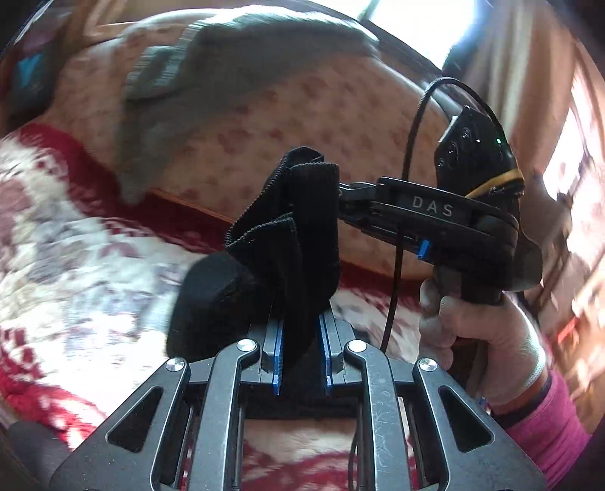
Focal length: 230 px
Q1. How much distance separates the camera from the spot at pixel (405, 217)?
1. 16 centimeters
2. 10 centimeters
A1. 2

Q2. Check if the spot at pixel (331, 377) is closer to camera than the spot at pixel (226, 83).
1. No
2. Yes
A2. 2

Q3. More than 11 centimeters between the camera and the spot at pixel (265, 366)?
1. Yes
2. No
A3. 2

Q4. How far are the spot at pixel (149, 280) and the spot at pixel (311, 126) from each other?
1. 90 centimeters
2. 44 centimeters
A4. 2

Q5. Is the spot at pixel (149, 280) more than 66 centimeters from where the picture was taken?
1. No
2. Yes
A5. 1

Q6. The spot at pixel (269, 79) is how far from the spot at pixel (331, 377)?
1. 99 centimeters
2. 54 centimeters
A6. 2

Q7. From this vantage point, how far off is the spot at pixel (311, 126)?
1. 90 centimeters
2. 13 centimeters
3. 25 centimeters
4. 47 centimeters
A7. 4

